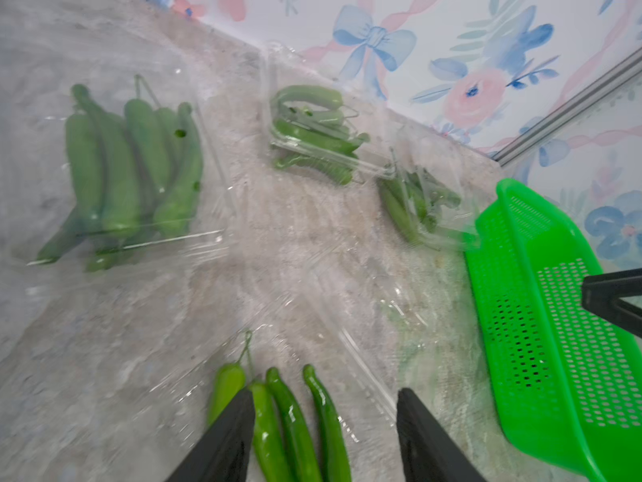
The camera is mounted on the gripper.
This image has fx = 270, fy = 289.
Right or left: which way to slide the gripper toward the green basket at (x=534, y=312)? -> Right.
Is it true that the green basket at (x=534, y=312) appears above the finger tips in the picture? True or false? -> True.
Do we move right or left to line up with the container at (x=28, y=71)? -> Left.
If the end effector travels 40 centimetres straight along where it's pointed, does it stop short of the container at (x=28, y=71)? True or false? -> False.
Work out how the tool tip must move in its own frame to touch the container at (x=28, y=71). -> 24.9 centimetres left, then 10.9 centimetres up, then 20.1 centimetres forward.
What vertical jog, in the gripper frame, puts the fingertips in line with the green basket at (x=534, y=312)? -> 11.3 centimetres down.
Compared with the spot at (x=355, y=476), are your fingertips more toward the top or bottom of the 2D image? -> Top.
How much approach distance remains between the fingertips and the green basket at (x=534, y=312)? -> 17.8 centimetres.
